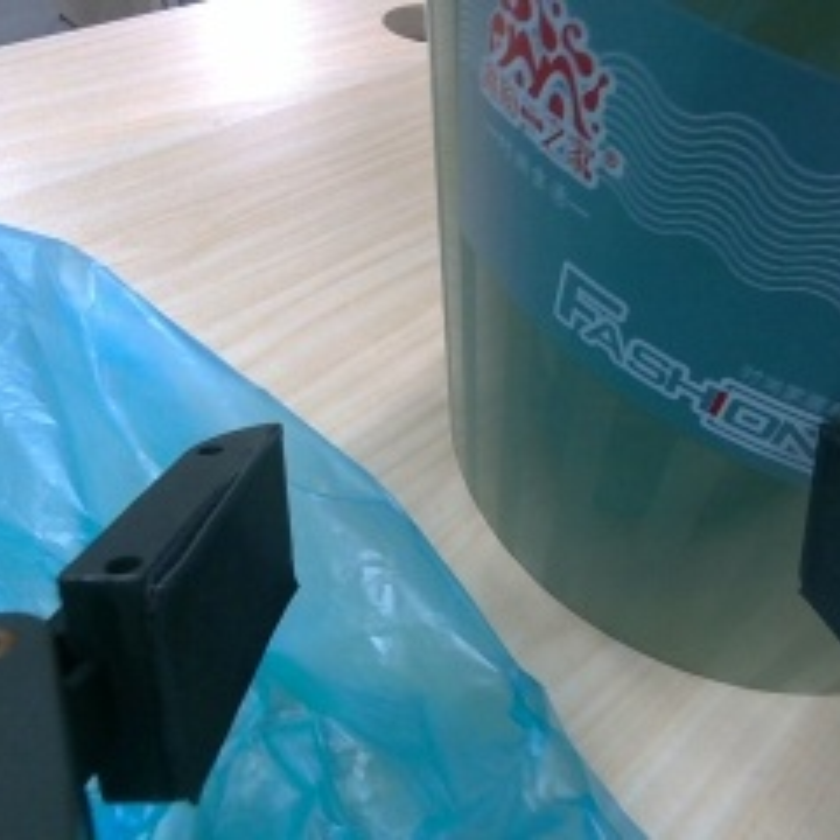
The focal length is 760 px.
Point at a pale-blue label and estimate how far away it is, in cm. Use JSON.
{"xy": [768, 236], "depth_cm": 8.8}
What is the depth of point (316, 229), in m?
0.27
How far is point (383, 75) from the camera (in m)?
0.35
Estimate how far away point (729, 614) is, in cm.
14.4
